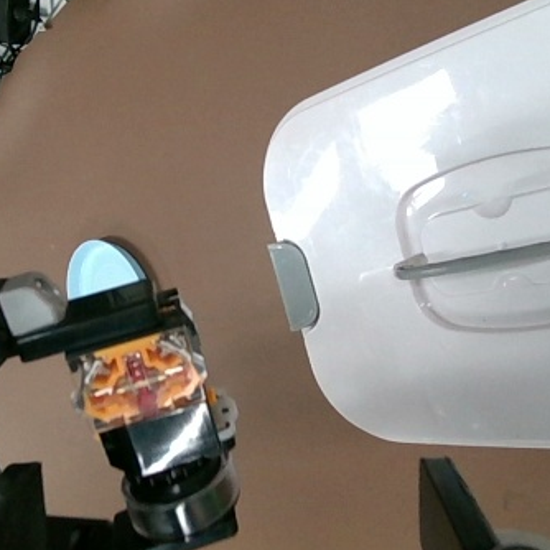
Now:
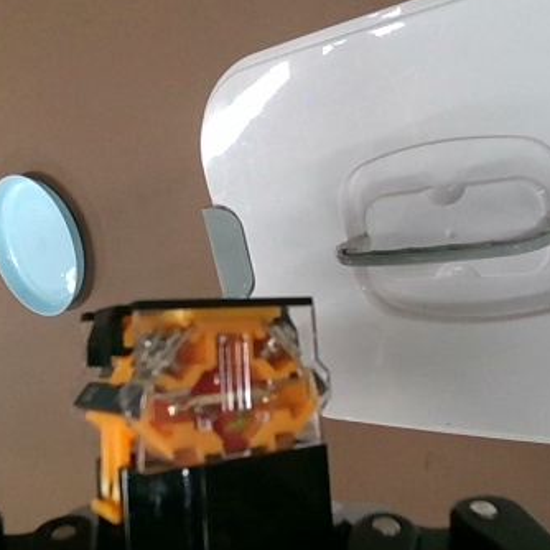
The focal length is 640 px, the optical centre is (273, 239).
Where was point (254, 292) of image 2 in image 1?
[319, 318]
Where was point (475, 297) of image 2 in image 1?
[531, 305]
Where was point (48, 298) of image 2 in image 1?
hidden
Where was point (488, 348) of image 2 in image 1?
[549, 355]
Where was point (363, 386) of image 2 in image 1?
[429, 405]
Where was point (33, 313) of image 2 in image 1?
hidden
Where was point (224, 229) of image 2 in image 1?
[289, 262]
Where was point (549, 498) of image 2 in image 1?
out of view
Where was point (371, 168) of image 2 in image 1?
[422, 191]
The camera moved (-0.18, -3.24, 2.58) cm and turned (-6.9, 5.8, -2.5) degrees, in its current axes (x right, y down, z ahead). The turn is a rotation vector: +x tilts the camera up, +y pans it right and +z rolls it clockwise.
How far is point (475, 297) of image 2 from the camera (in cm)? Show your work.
In image 1: (531, 305)
Lens distortion: small
Corrected for the turn = (531, 305) rotated by (6.9, -5.8, 2.5) degrees = (456, 236)
Shift in y = 236 − 297 = -61 px
Pixels from centre = 236 − 239 = -3 px
Depth = (focal length × move down − pixels from centre × move ahead) ÷ shift = (640 × (-3.24) − (-3) × 2.58) ÷ (-61) = (-2073.6 − (-7.74)) ÷ (-61) = -2065.86 ÷ (-61) = 33.9 cm
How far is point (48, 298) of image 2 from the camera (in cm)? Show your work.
In image 1: hidden, so can't triangulate
Depth by eye ≈ 82.8 cm
